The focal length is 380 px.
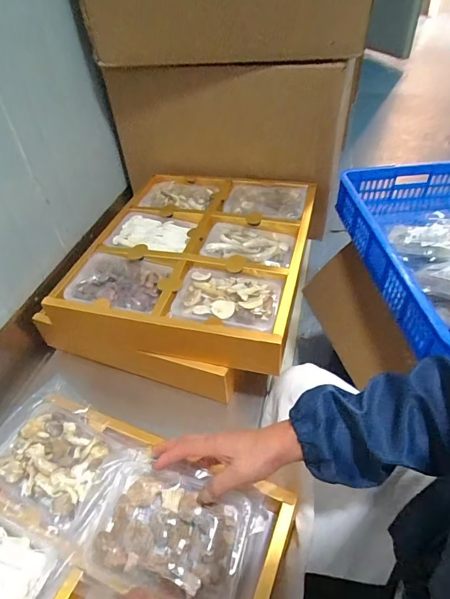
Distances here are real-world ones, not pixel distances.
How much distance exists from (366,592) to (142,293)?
499 millimetres

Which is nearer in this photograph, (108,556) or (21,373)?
(108,556)

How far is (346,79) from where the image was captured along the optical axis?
76.3 centimetres

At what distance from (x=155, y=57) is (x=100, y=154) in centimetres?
31.2

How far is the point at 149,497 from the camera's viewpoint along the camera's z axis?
428 mm

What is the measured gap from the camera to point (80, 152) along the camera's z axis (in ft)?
2.656

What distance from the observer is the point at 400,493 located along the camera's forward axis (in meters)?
0.477

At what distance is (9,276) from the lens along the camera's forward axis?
2.196ft

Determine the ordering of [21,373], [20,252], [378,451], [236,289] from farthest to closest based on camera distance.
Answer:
[21,373]
[20,252]
[236,289]
[378,451]

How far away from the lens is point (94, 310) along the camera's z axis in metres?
0.589

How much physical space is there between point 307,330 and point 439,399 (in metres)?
0.819

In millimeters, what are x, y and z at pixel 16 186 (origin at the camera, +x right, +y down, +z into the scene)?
(-363, -196, 665)

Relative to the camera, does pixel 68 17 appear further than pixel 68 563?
Yes

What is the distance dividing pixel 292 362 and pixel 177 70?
2.521 feet

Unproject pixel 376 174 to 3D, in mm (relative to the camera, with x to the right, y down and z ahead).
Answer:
(370, -305, 937)

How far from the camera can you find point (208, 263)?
65.0 centimetres

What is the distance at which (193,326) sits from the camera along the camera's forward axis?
1.806 ft

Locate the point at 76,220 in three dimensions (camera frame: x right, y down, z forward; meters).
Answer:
(-0.315, -0.166, 0.811)

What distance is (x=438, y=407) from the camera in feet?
1.217

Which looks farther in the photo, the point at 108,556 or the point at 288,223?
the point at 288,223

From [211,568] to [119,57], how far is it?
1061mm

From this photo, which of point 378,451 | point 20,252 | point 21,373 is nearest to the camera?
point 378,451

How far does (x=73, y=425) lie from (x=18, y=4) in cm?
64.5
